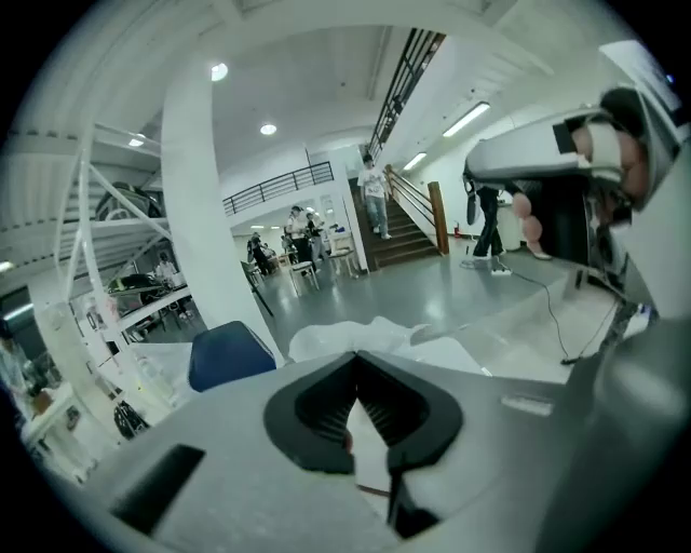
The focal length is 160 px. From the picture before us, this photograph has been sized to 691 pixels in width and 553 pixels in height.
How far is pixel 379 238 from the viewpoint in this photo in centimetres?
333.5

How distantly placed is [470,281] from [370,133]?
7483 mm

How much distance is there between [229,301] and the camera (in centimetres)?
75.4

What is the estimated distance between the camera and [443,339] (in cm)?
50.0

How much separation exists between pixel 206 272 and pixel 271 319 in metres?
1.51

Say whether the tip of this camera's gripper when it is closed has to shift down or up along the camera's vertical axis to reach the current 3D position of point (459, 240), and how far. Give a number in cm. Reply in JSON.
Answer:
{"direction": "up", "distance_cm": 85.0}

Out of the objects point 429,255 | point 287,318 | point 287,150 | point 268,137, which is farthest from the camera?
point 287,150

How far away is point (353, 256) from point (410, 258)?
1069mm

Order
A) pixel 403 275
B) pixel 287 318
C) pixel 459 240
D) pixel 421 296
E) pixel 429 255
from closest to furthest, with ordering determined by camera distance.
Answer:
pixel 421 296, pixel 287 318, pixel 403 275, pixel 429 255, pixel 459 240

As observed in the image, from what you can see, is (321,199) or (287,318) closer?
(287,318)

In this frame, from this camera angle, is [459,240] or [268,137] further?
[268,137]

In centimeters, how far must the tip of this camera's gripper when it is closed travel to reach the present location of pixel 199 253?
91.6

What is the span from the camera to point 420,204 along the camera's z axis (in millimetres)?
3226

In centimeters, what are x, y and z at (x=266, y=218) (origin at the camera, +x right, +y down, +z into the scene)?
(-333.8, -220.4, 594.0)

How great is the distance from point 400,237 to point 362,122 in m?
5.53

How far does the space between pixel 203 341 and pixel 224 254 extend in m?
0.46

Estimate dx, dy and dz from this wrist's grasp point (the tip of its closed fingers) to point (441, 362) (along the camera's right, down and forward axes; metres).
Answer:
(0.269, 0.216, 0.309)

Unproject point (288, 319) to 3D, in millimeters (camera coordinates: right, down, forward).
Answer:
(-754, 569, 1917)

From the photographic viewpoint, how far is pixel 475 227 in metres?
3.19

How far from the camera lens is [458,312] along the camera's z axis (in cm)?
123.0

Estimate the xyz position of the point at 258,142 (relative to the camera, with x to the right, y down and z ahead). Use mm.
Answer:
(-3343, -4852, 4562)

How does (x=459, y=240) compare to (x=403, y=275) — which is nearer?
(x=403, y=275)

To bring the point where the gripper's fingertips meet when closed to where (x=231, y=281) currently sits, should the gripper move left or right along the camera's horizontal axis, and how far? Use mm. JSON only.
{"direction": "left", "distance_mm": 662}

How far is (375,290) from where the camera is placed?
2.11 meters

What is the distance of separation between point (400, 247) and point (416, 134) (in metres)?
2.57

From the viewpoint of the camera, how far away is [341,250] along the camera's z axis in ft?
9.99

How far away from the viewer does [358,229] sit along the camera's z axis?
2.60 m
